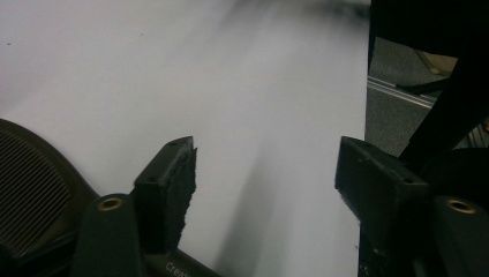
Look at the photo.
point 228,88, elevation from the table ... 0.000 m.
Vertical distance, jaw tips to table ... 0.056 m.
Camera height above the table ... 0.149 m.
